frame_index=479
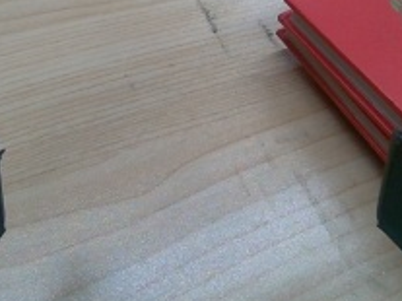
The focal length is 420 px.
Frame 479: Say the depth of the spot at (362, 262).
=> 13.7 centimeters
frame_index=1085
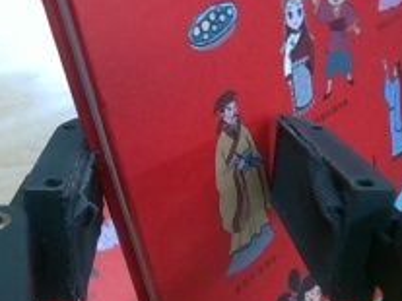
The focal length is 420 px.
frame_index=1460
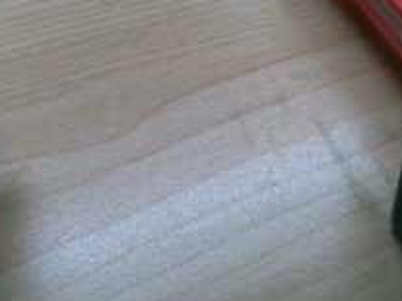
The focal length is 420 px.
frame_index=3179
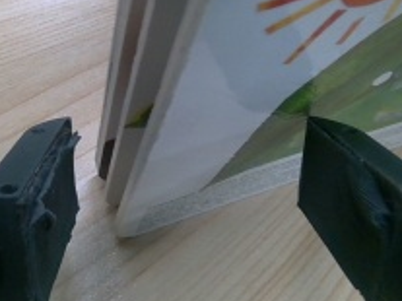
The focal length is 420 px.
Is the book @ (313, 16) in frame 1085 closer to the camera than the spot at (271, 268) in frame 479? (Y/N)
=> Y
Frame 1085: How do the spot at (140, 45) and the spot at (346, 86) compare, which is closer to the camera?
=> the spot at (140, 45)
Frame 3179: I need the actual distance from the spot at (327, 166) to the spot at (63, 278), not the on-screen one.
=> 8.2 centimeters
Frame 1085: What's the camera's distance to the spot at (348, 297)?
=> 7.9 centimeters
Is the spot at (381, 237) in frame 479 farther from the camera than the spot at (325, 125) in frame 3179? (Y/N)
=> Y
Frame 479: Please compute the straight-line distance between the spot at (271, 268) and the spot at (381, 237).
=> 3.7 centimeters
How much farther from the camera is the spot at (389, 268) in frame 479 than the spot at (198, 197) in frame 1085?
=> 4.6 centimeters
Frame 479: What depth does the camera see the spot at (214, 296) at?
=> 12.8 centimeters
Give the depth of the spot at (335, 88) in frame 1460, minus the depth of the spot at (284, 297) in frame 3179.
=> -2.4 centimeters
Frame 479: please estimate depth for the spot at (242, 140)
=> 15.5 centimeters
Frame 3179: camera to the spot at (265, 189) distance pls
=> 15.7 centimeters
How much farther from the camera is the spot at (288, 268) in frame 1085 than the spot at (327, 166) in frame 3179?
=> 2.9 centimeters
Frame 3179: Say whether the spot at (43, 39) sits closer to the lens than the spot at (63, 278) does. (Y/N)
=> N
